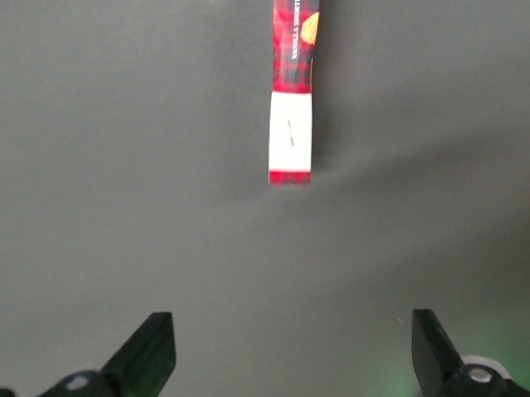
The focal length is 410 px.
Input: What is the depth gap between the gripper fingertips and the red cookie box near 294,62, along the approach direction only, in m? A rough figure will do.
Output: 0.22 m
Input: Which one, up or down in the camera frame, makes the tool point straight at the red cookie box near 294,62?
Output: Up
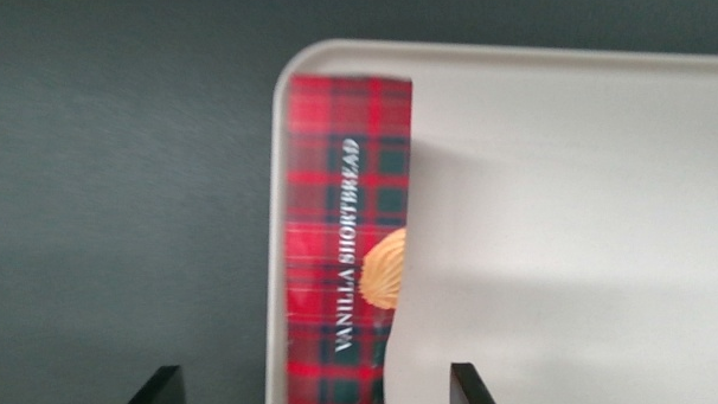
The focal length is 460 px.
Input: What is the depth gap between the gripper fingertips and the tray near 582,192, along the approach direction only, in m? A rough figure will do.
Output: 0.10 m
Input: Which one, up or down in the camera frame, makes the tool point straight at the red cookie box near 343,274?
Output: Up
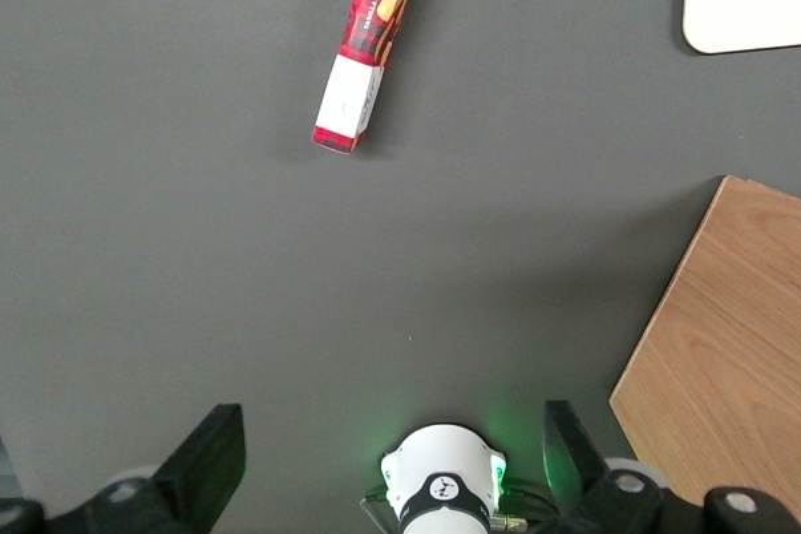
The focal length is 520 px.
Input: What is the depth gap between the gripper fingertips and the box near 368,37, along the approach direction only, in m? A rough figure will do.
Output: 0.36 m
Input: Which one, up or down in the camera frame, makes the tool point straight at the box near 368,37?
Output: Up
